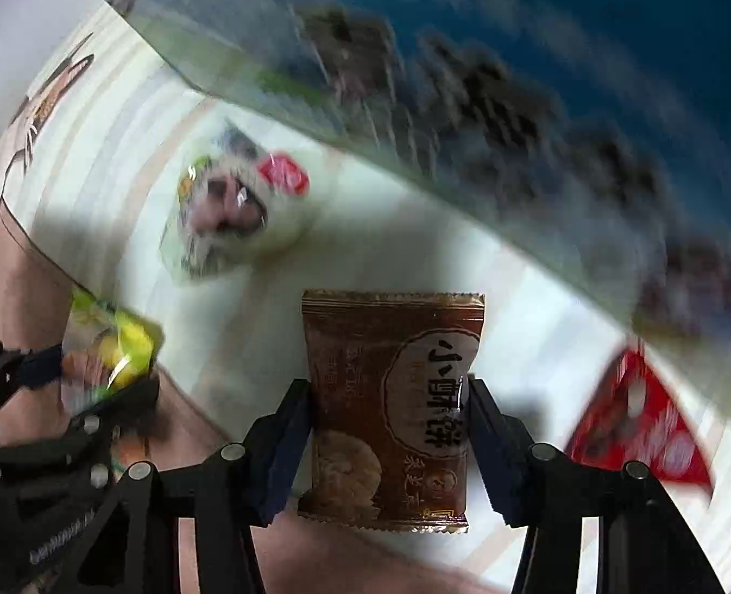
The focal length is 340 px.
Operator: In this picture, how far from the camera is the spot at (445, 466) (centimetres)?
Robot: That's 8.9 cm.
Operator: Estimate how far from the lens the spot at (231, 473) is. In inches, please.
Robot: 2.4 in from the camera.
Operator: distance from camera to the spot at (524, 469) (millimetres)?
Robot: 61 mm.
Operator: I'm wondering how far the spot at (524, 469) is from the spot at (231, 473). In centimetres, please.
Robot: About 6.4 cm, straight-line.
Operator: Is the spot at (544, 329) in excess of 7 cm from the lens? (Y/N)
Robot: Y.
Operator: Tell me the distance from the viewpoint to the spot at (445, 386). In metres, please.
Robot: Estimated at 0.091 m.
